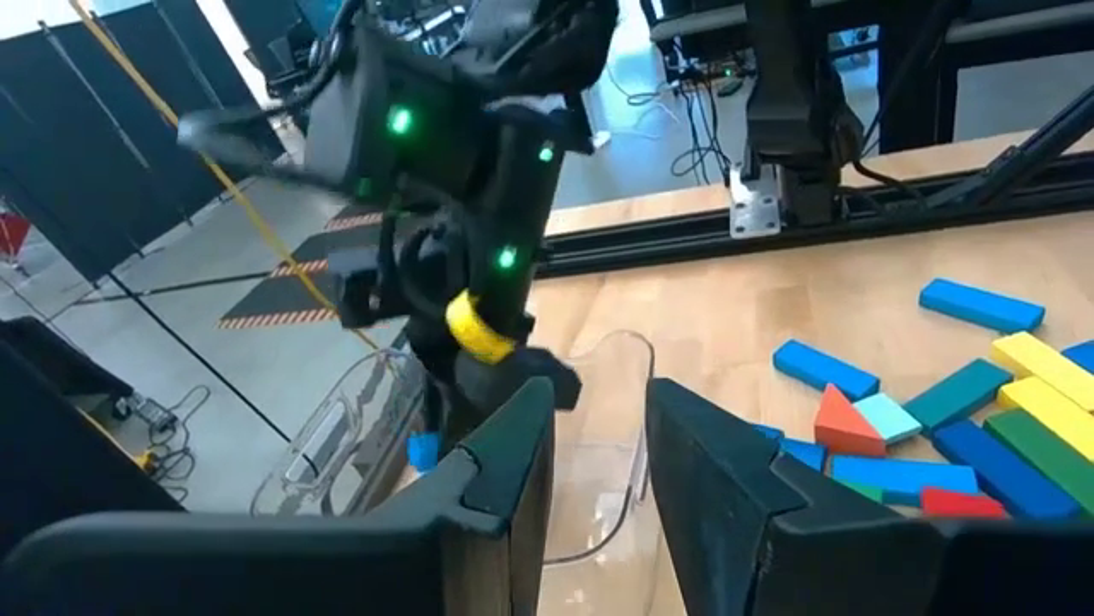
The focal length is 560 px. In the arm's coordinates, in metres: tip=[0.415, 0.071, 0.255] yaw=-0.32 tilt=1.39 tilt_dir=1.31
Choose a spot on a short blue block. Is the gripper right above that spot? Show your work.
Short blue block: pixel (799, 360)
Where the gripper would land: below the picture
Offset right in the picture ~ 0.115 m
Offset up in the picture ~ 0.263 m
Picture right, in the arm's axes = (cos(yaw), sin(yaw)) = (cos(-0.32), sin(-0.32)) = (0.949, -0.315)
Picture up, in the arm's axes = (-sin(yaw), cos(yaw)) = (0.315, 0.949)
Move = offset right * picture right + offset up * picture up = 0.115 * (0.949, -0.315) + 0.263 * (0.315, 0.949) = (0.192, 0.213) m
Goal = tip + move = (0.415, 0.071) + (0.192, 0.213) = (0.607, 0.284) m
Length of the move = sqrt(0.192**2 + 0.213**2) = 0.287 m
Lined up (within 0.02 m)? 0.287 >= 0.02, so no
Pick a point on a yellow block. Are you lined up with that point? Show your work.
Yellow block: pixel (1023, 353)
Where the gripper would land: below the picture
Offset right in the picture ~ 0.247 m
Offset up in the picture ~ 0.219 m
Picture right, in the arm's axes = (cos(yaw), sin(yaw)) = (cos(-0.32), sin(-0.32)) = (0.949, -0.315)
Picture up, in the arm's axes = (-sin(yaw), cos(yaw)) = (0.315, 0.949)
Move = offset right * picture right + offset up * picture up = 0.247 * (0.949, -0.315) + 0.219 * (0.315, 0.949) = (0.303, 0.130) m
Goal = tip + move = (0.415, 0.071) + (0.303, 0.130) = (0.718, 0.201) m
Length of the move = sqrt(0.303**2 + 0.130**2) = 0.330 m
Lined up (within 0.02 m)? 0.330 >= 0.02, so no
